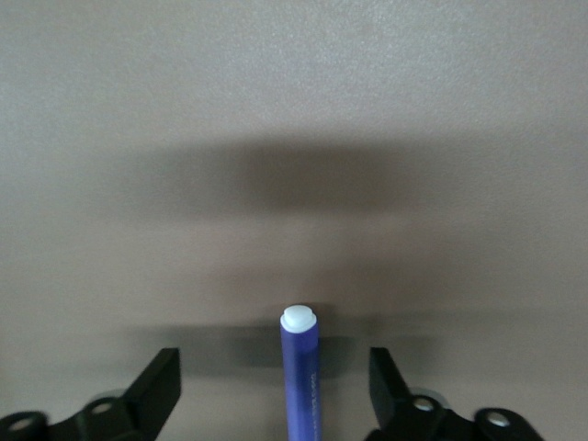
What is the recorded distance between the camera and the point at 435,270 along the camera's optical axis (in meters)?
0.142

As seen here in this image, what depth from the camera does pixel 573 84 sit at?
0.118 meters

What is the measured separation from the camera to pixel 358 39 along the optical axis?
11.9 cm

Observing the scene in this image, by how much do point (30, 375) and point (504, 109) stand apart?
0.244m

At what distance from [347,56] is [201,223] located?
0.084 m

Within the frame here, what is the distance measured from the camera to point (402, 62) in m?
0.120

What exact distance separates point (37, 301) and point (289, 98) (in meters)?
0.149

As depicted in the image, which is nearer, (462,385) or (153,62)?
(153,62)

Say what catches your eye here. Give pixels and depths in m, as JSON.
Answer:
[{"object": "blue pen", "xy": [300, 377], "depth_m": 0.150}]

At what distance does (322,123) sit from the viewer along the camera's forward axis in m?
0.129

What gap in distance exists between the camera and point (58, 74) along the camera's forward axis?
0.132 metres

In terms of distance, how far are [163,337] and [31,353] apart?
7.1 centimetres

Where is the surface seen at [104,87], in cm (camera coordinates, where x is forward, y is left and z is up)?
(13.2, 7.2, 5.1)

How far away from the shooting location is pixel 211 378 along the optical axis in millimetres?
169

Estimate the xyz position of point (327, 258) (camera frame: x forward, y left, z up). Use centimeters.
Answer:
(14.5, -1.2, -1.4)

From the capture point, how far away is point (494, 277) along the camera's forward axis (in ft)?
0.461

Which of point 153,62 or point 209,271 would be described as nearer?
point 153,62

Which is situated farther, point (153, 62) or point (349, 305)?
point (349, 305)
